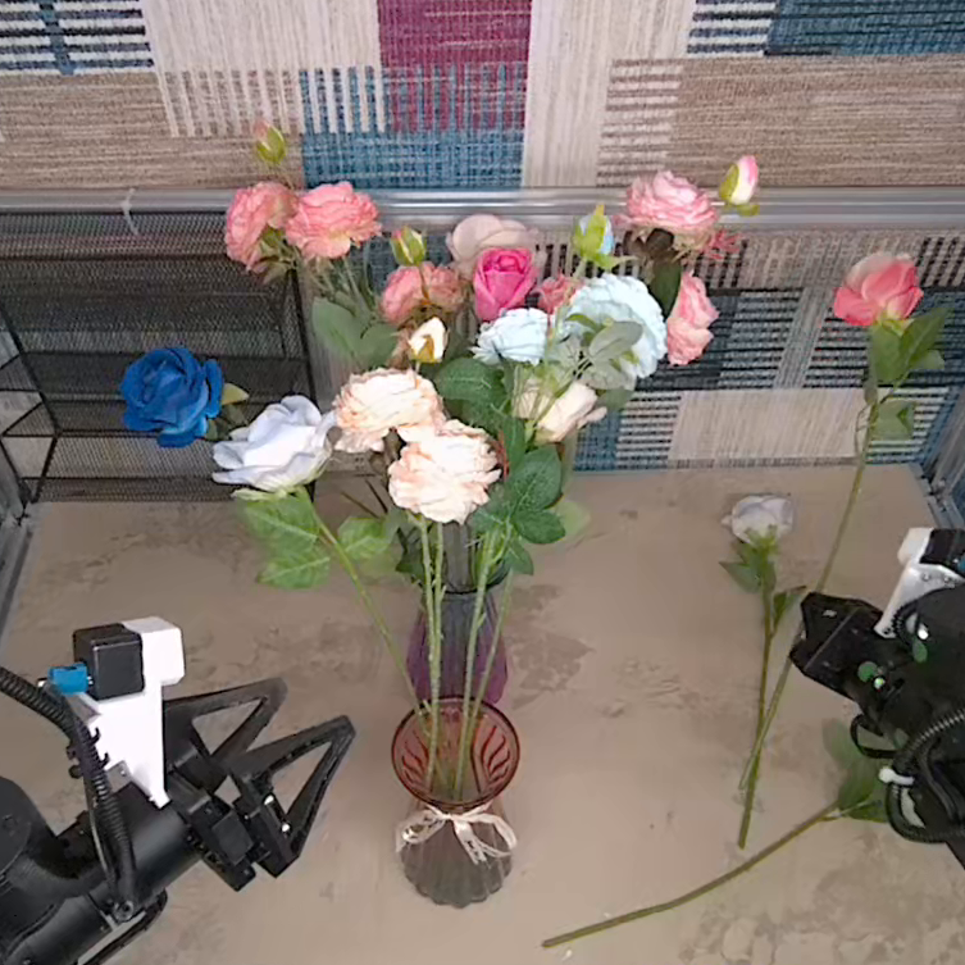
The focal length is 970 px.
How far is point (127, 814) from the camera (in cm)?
49.5
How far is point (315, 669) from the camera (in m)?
1.055
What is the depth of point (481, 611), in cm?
73.1
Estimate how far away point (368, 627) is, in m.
1.083
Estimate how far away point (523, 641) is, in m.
1.080
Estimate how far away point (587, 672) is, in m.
1.052
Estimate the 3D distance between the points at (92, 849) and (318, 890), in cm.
44.2
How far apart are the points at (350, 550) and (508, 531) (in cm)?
11.6
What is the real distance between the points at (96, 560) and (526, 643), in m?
0.521
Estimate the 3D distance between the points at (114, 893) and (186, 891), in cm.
43.6
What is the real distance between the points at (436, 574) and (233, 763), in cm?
25.9
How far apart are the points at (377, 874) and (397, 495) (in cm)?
40.9
